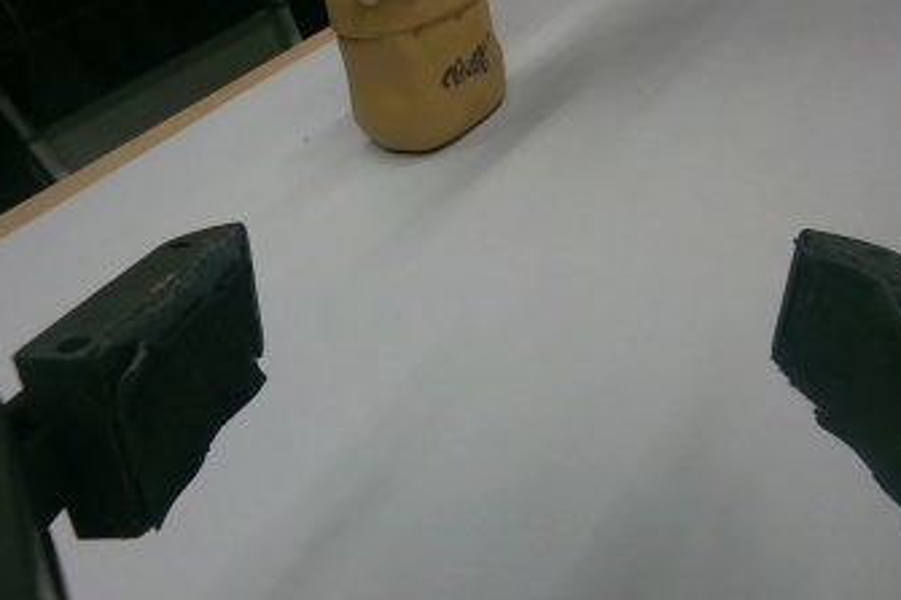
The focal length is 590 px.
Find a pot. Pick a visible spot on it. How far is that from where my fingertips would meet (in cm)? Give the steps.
Where the fingertips would meet: pixel (528, 287), depth: about 11.2 cm
Pot: pixel (420, 57), depth: about 26.6 cm
Ahead = object depth - fingertip depth = 26.6 - 11.2 = 15.4 cm
Right of the fingertips: about -3.5 cm
Down from the fingertips: about -10.2 cm
Straight-line distance = sqrt(ahead^2 + right^2 + down^2) = sqrt(15.4^2 + (-3.5)^2 + (-10.2)^2) = 18.8 cm
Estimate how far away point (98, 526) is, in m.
0.071
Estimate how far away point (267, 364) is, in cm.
21.0
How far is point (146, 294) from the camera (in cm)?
7.6
